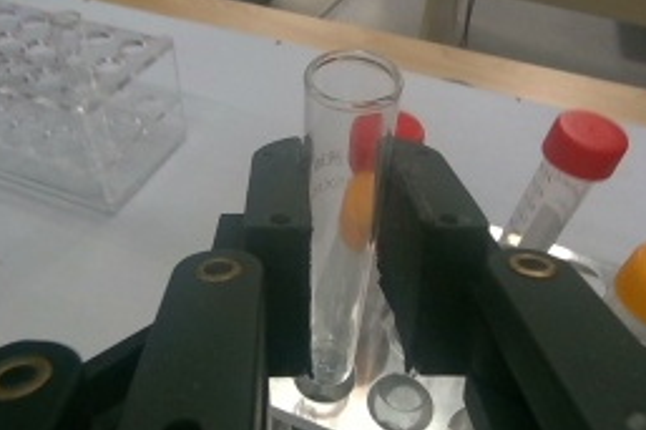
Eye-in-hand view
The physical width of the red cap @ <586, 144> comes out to 19 millimeters.
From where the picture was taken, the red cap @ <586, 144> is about 152 millimeters away.
